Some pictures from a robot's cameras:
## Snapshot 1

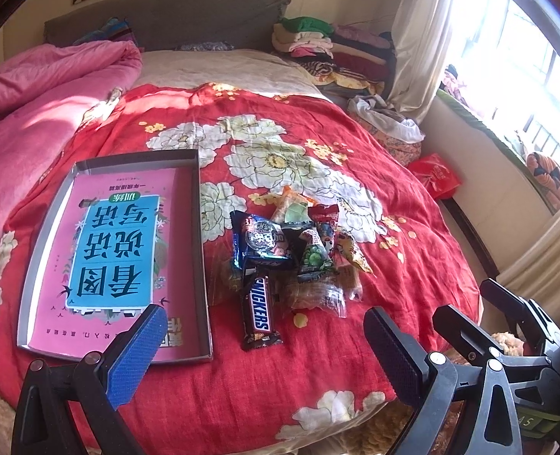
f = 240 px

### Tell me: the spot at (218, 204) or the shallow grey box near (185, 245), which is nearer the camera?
the shallow grey box near (185, 245)

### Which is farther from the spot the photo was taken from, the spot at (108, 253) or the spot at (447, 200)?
the spot at (447, 200)

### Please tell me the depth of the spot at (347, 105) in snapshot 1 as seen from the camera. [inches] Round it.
59 inches

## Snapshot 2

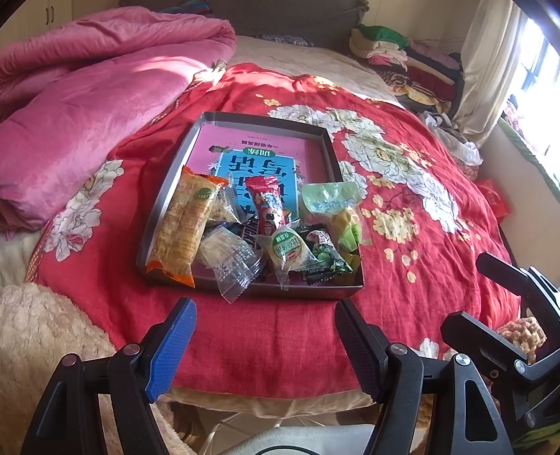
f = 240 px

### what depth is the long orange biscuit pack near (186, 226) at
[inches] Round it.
7 inches

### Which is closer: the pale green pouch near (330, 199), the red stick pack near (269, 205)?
the red stick pack

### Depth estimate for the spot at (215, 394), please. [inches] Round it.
8 inches

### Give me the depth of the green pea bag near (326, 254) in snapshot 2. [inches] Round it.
9 inches

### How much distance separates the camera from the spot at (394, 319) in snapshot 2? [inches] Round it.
9 inches

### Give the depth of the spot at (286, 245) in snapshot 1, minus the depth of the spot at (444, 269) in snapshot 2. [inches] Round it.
-2 inches

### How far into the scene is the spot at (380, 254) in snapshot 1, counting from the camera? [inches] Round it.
12 inches

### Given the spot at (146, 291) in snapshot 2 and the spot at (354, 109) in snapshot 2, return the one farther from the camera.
the spot at (354, 109) in snapshot 2

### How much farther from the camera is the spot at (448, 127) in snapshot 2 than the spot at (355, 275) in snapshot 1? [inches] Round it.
40 inches

